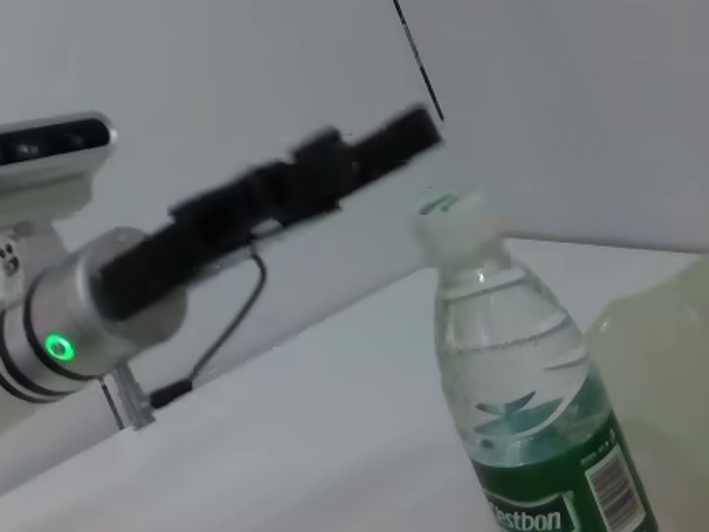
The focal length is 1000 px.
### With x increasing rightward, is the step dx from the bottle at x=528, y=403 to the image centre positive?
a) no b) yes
a) no

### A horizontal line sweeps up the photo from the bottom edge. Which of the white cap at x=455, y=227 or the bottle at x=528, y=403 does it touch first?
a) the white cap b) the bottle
b) the bottle

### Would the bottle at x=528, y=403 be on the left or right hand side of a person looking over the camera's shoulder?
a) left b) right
b) right

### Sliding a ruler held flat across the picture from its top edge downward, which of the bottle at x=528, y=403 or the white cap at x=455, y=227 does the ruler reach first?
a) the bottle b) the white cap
b) the white cap

